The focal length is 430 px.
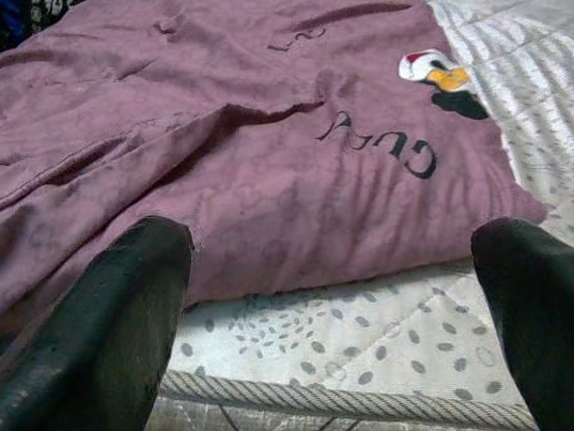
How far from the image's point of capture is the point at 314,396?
21.2 centimetres

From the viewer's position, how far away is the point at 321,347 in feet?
0.754

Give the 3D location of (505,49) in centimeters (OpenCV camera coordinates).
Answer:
(26.9, -20.4, 52.2)

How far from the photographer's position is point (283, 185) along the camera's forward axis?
8.97 inches

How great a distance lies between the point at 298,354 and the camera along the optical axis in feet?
0.742

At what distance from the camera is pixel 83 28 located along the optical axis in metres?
0.504

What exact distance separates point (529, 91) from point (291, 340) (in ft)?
1.253

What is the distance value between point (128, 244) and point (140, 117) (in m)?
0.297

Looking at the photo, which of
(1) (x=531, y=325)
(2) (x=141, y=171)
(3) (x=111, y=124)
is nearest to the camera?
(1) (x=531, y=325)

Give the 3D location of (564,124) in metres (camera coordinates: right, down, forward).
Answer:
(0.260, -0.085, 0.396)

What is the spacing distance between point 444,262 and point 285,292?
4.00 inches

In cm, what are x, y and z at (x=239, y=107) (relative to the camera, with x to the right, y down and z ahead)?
(-2.9, -6.8, 27.5)

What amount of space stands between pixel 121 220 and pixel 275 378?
0.353 feet

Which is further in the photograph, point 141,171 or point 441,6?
point 441,6

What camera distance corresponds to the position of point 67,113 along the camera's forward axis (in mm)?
352

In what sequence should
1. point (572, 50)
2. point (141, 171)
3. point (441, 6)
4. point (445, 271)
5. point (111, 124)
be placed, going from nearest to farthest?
point (141, 171) → point (445, 271) → point (111, 124) → point (572, 50) → point (441, 6)

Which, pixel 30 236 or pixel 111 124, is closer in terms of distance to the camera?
pixel 30 236

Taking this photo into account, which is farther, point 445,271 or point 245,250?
point 445,271

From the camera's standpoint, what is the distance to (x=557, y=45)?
1.748 ft

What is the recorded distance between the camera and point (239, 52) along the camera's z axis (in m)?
0.420

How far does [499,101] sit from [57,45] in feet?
1.499

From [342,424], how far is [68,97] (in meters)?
0.335

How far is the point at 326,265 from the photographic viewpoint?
23.6 cm
